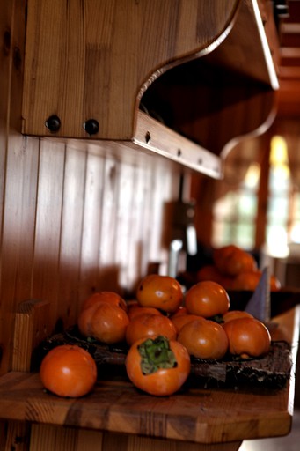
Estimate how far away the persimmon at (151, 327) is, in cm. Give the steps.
Edge pixels: (125, 335), (175, 329)
Actual size ≈ 9.5 cm
Apparent size = sqrt((175 - 125)^2 + (335 - 329)^2) = 50 px
Focal length ≈ 720 px
Distance = focal length * actual size / apparent size = 720 * 9.5 / 50 = 136.8 cm
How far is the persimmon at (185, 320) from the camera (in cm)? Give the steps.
Edge pixels: (177, 332), (204, 317)
Actual size ≈ 6.1 cm
Apparent size = sqrt((204 - 177)^2 + (332 - 317)^2) = 31 px
Distance = focal length * actual size / apparent size = 720 * 6.1 / 31 = 141.7 cm
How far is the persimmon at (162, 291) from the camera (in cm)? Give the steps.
Edge pixels: (136, 294), (182, 294)
Actual size ≈ 9.9 cm
Apparent size = 182 - 136 = 46 px
Distance = focal length * actual size / apparent size = 720 * 9.9 / 46 = 155.0 cm
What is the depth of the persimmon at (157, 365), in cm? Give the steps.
Edge pixels: (125, 365), (190, 365)
Actual size ≈ 10.5 cm
Apparent size = 190 - 125 = 65 px
Distance = focal length * actual size / apparent size = 720 * 10.5 / 65 = 116.3 cm
